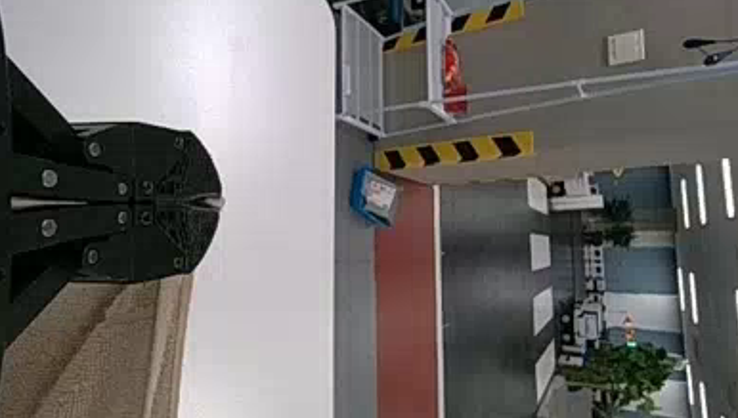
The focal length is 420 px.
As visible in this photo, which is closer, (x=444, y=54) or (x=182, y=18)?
(x=182, y=18)

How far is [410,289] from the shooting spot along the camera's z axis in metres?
2.577

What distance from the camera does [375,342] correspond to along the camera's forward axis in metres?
2.189

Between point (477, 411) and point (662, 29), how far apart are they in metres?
3.164

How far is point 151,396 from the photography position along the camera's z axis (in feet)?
0.908

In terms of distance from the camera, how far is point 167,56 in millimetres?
309

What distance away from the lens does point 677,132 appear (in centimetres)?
158.6

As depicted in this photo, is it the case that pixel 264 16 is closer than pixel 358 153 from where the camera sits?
Yes

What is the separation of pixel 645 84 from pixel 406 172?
1.161 m

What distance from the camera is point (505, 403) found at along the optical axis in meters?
4.439

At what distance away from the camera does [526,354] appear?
547.2 cm

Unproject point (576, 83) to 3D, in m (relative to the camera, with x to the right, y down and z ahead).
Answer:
(0.726, -0.443, 1.456)

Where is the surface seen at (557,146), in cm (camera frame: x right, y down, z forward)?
(80.5, -27.1, 178.5)

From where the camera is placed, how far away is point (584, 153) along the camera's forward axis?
191.0 cm

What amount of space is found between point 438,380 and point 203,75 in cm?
294.1

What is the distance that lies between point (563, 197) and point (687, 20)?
726.2 cm

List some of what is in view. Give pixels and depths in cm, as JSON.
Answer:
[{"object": "towel", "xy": [96, 355], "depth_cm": 25.1}]

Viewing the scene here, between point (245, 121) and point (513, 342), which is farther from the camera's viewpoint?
point (513, 342)
